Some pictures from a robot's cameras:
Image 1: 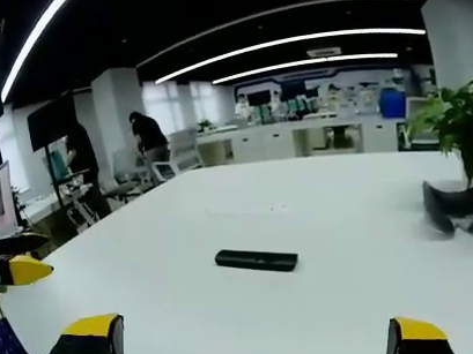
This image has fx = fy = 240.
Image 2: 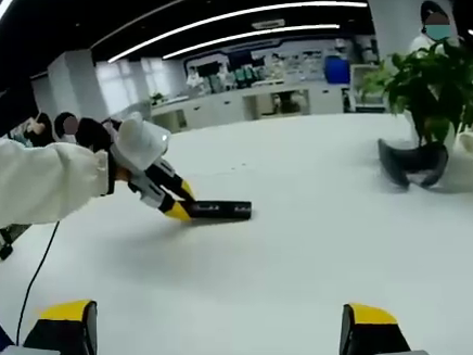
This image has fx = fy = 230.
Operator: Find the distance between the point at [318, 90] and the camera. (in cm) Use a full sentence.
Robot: The depth of the point at [318, 90] is 221 centimeters.
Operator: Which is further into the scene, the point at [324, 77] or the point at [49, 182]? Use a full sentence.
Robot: Ranking the point at [324, 77] and the point at [49, 182] by depth, the farther comes out as the point at [324, 77].
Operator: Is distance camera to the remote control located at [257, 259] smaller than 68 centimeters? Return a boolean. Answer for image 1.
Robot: true
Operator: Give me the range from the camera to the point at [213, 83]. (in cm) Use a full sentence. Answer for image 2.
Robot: The camera is separated from the point at [213, 83] by 443 centimeters.
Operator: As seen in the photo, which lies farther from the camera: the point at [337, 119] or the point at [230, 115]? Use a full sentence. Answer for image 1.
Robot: For the point at [337, 119] versus the point at [230, 115], the deeper object is the point at [230, 115].
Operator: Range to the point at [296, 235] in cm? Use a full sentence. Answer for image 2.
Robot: The point at [296, 235] appears at a camera distance of 34 centimeters.
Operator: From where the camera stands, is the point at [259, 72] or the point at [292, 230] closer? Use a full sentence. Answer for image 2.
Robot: Depth-wise, of the point at [259, 72] and the point at [292, 230], the nearer is the point at [292, 230].
